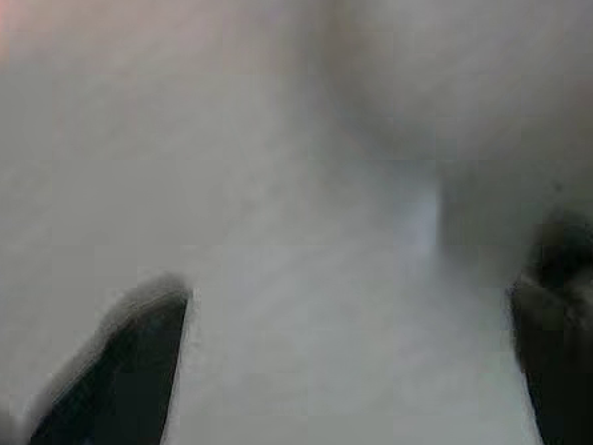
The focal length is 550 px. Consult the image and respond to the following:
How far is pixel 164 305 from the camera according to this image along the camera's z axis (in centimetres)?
11.2

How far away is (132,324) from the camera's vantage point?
0.348ft

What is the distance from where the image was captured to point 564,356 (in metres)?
0.085

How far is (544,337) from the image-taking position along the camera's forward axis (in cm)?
9.4

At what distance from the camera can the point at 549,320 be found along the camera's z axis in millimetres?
93

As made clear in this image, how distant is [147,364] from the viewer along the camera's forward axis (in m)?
0.084

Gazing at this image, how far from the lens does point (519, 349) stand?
0.109m
